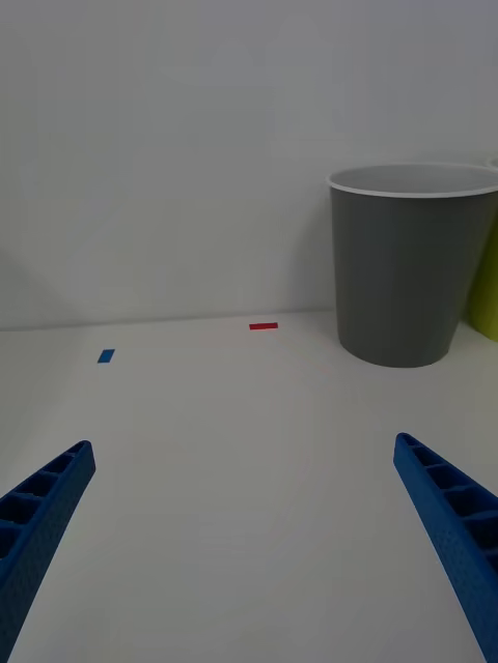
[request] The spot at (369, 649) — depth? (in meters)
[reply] 0.266 m
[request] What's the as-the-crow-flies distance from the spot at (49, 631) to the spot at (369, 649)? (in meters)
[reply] 0.218 m
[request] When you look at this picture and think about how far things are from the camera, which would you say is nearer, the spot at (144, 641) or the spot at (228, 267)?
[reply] the spot at (144, 641)
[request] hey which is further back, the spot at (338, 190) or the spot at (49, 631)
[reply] the spot at (338, 190)
